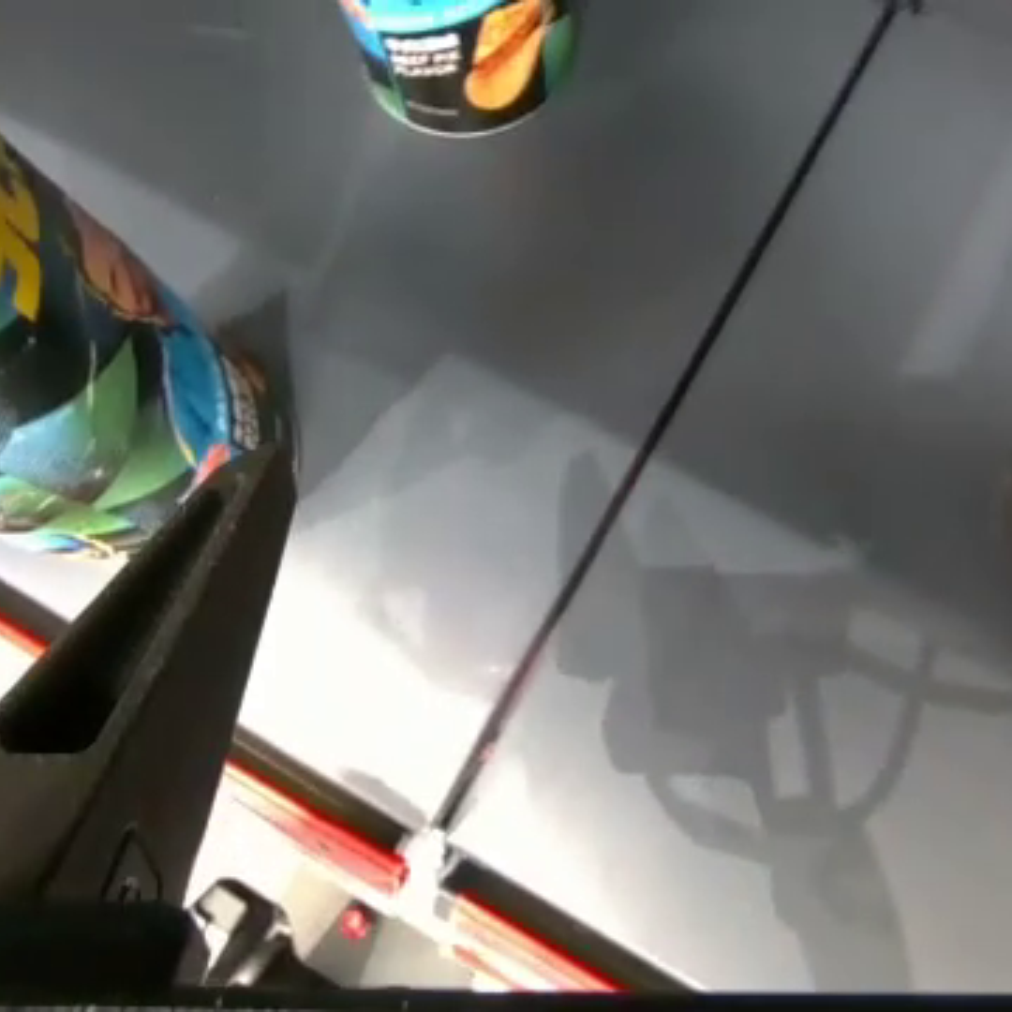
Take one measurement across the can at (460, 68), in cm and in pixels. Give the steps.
Physical size ≈ 6.3 cm
Edge pixels: (366, 68), (566, 68)
Size in the image = 566 - 366 = 200 px
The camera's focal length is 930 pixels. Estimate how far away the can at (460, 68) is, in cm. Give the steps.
Depth = focal length · physical size / size in the image = 930 · 6.3 / 200 = 29.3 cm
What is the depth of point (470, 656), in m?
0.259
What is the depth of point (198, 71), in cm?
31.4
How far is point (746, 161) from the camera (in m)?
0.300
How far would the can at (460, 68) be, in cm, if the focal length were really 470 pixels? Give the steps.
Depth = focal length · physical size / size in the image = 470 · 6.3 / 200 = 14.8 cm
